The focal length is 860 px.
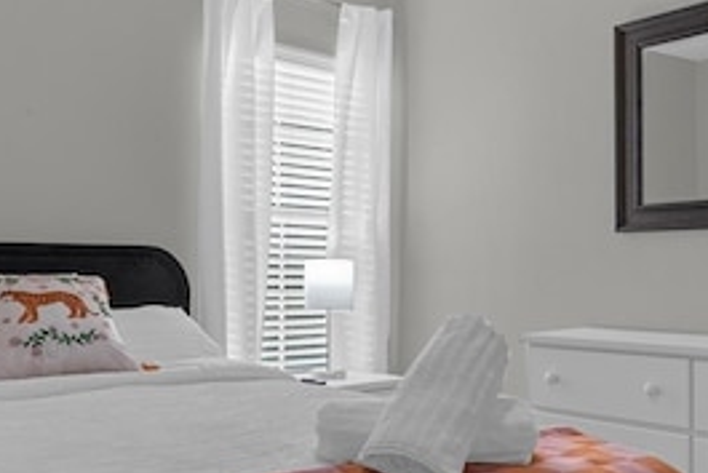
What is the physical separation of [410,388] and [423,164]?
2.74 meters

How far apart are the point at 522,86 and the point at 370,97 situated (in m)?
0.76

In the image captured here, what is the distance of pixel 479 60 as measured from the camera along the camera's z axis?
4.00m

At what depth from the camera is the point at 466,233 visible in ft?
13.2

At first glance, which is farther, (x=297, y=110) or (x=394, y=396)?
(x=297, y=110)

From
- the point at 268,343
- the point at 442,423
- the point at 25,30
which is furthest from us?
the point at 268,343

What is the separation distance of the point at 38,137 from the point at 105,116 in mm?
288

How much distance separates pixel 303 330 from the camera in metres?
4.01

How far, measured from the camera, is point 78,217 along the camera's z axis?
11.0 ft

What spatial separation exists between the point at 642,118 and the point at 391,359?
1688 mm

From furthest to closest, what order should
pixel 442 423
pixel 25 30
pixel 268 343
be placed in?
pixel 268 343, pixel 25 30, pixel 442 423

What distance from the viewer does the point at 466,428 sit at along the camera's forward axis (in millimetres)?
1534

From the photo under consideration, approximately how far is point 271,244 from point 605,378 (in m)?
1.67

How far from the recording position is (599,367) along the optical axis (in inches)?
114

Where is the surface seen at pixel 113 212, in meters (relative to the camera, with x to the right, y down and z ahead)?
(-0.96, -0.09, 3.44)

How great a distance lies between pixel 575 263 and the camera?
3551 millimetres

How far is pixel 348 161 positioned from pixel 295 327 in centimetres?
83

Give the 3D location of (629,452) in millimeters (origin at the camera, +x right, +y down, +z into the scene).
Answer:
(562, 445, 1745)

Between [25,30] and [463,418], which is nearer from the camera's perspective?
[463,418]

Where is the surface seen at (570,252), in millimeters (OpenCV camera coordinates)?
(894, 72, 3573)

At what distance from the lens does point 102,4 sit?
345 centimetres

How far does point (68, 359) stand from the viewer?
2.46 m
